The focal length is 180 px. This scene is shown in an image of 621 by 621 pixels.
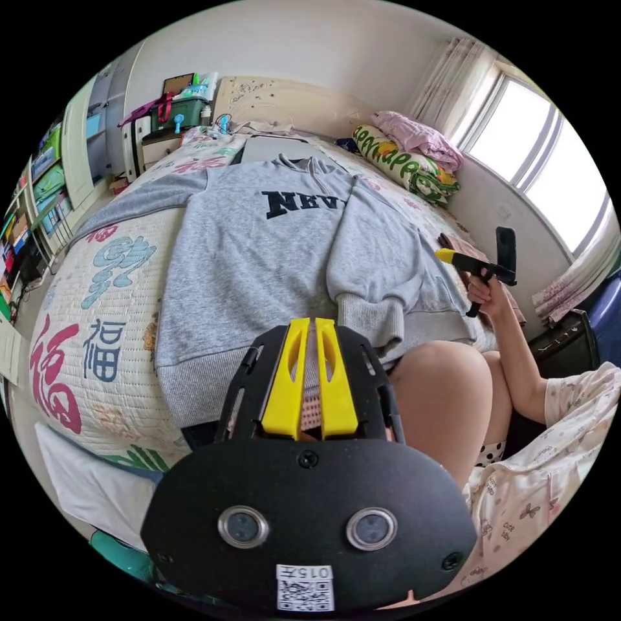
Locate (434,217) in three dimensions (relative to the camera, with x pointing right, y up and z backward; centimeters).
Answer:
(93.4, 76.5, -108.8)

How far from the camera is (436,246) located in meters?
0.710

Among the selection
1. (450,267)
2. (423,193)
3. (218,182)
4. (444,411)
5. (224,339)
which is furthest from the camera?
(423,193)

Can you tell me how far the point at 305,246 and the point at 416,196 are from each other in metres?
1.670

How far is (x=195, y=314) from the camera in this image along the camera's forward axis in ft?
0.826

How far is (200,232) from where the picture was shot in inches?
13.42

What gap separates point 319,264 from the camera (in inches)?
14.68

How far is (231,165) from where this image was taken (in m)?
0.591

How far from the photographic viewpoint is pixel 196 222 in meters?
0.352

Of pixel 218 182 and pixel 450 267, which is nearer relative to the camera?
pixel 218 182

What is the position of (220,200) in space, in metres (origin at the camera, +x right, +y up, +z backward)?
(-0.267, 0.338, -0.421)

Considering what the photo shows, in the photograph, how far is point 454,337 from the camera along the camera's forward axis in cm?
37.7

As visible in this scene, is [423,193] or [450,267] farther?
[423,193]

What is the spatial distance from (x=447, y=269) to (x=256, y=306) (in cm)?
76.1

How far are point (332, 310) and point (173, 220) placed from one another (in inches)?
19.24

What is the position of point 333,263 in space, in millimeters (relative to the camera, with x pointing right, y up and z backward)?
(43, 112, -368)

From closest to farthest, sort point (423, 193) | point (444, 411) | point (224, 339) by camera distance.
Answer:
point (444, 411) → point (224, 339) → point (423, 193)

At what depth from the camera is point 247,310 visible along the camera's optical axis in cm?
27.4

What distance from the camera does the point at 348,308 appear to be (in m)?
0.301

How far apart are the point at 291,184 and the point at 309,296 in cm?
51.1

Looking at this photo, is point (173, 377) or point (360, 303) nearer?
point (173, 377)

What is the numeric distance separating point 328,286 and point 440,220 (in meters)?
1.452

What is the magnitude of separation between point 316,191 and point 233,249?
431mm
